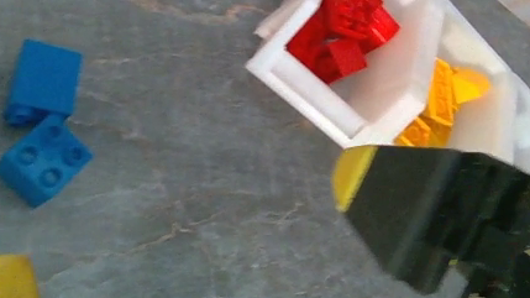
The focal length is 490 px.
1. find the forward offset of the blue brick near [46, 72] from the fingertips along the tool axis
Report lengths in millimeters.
176 mm.
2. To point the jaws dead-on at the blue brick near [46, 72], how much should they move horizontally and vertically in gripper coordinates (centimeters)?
12.4 cm to the left, then 3.2 cm down.
